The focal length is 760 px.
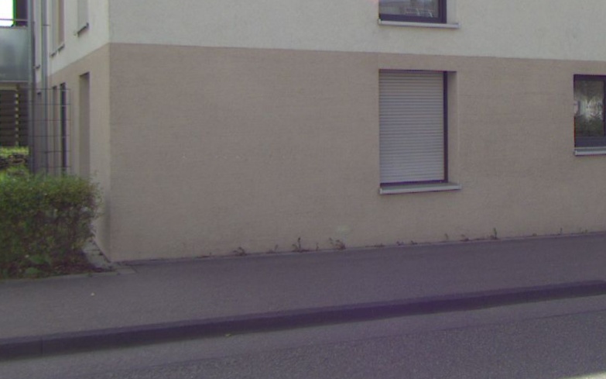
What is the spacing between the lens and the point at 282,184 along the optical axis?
27.8 feet

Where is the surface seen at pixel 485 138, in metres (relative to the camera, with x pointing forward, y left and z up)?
(9.47, -2.32, 0.62)

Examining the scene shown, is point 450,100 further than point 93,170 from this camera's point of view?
Yes

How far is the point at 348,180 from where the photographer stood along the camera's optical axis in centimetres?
877

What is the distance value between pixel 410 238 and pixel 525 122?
2.23 meters

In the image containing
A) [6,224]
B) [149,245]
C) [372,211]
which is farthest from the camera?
[372,211]

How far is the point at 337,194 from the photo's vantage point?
8.72 metres

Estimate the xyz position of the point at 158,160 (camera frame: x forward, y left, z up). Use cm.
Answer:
(794, 145, 30)

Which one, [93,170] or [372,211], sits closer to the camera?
[93,170]

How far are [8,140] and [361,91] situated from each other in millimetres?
18765

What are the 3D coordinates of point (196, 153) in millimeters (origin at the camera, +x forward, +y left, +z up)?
(8110, 1095, 370)

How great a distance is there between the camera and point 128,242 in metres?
7.90

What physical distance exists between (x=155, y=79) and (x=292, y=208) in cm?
199

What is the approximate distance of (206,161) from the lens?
26.7 feet

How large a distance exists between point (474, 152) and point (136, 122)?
4.12 metres

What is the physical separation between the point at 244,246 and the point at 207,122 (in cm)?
132

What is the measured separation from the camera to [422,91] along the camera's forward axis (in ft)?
30.5

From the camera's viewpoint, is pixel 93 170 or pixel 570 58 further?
pixel 570 58

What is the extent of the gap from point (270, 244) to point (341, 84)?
6.22 ft

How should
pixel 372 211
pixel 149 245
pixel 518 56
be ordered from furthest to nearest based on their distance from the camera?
pixel 518 56 > pixel 372 211 > pixel 149 245

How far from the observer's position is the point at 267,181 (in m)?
8.41

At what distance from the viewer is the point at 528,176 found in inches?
387

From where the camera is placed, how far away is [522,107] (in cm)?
967
